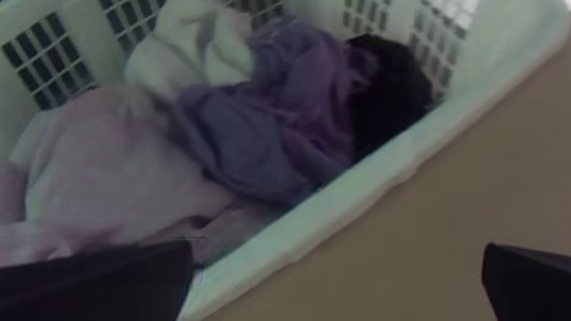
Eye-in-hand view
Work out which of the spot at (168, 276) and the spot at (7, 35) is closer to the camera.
spot at (168, 276)

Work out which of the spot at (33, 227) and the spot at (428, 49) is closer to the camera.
spot at (33, 227)

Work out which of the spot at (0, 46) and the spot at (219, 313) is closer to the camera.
spot at (219, 313)

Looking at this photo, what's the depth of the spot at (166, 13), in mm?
581

